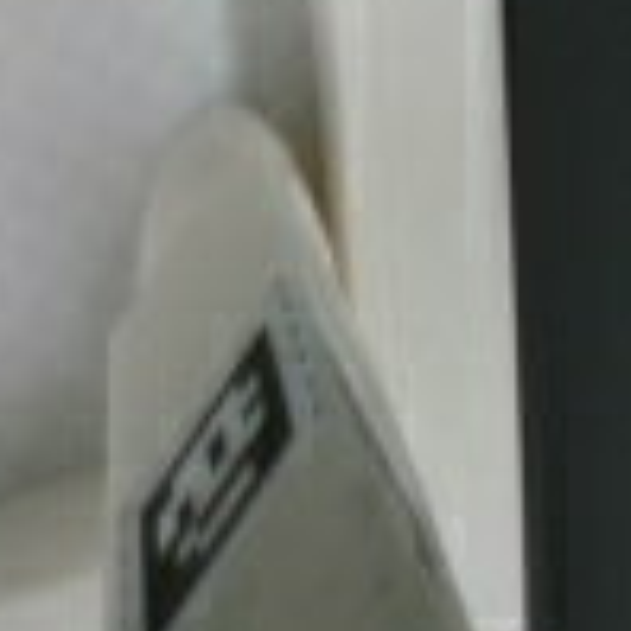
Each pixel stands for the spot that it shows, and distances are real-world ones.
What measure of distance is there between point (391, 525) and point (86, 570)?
0.095 meters

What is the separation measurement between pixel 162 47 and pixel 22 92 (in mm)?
25

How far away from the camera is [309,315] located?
11.6 centimetres

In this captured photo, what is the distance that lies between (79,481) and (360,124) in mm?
69

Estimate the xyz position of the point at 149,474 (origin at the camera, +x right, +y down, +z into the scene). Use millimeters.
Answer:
(-21, 11, 124)

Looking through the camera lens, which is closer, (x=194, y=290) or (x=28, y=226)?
(x=194, y=290)

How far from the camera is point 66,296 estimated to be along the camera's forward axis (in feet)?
0.609

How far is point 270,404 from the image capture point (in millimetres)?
111

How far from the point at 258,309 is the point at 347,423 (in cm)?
3.0

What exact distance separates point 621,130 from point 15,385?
12.1 cm

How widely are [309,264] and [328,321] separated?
16mm

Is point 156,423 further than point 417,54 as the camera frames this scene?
No

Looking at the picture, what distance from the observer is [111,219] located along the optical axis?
7.27 inches

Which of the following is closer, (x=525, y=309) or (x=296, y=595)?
(x=296, y=595)

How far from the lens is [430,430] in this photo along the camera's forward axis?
0.176 m

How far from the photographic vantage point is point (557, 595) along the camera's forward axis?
8.64 inches

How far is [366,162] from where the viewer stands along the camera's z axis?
16.4 cm

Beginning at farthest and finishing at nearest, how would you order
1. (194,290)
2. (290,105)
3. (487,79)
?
1. (290,105)
2. (487,79)
3. (194,290)

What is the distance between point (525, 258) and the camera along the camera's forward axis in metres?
0.204

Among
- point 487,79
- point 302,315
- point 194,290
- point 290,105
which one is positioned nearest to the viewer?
point 302,315

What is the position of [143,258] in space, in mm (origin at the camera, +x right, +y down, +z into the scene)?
(-31, -6, 177)

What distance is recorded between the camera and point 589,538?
218mm

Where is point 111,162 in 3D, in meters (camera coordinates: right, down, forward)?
(-0.037, -0.016, 0.183)
